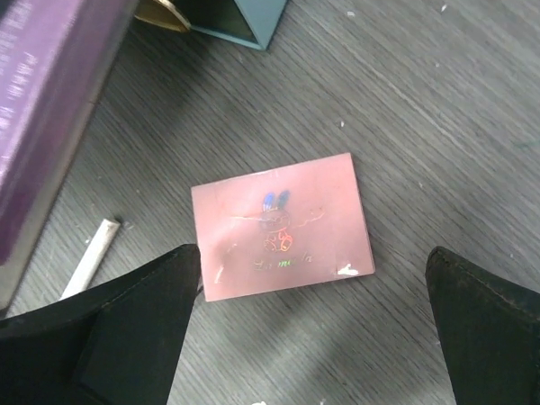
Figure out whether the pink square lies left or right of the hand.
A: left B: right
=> A: left
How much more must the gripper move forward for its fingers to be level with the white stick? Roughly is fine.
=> 1 inch
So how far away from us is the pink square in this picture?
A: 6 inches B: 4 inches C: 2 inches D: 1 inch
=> A: 6 inches
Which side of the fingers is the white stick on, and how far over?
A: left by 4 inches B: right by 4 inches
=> A: left by 4 inches
